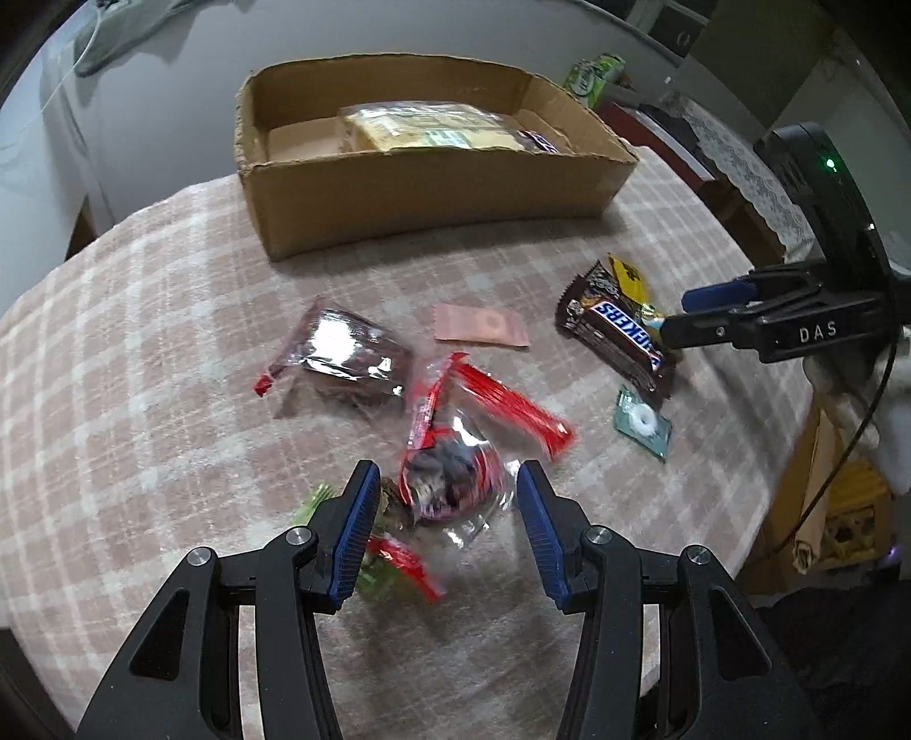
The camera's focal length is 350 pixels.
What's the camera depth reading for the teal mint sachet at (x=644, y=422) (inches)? The teal mint sachet at (x=644, y=422) appears at a camera distance of 6.7 inches.
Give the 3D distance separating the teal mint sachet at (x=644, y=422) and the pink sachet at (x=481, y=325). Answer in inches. The straight-line distance between the teal mint sachet at (x=644, y=422) and the pink sachet at (x=481, y=325) is 4.1 inches.
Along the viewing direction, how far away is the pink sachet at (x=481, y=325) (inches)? The pink sachet at (x=481, y=325) is at a depth of 6.9 inches.
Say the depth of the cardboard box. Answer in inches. The cardboard box has a depth from the camera of 6.1 inches.
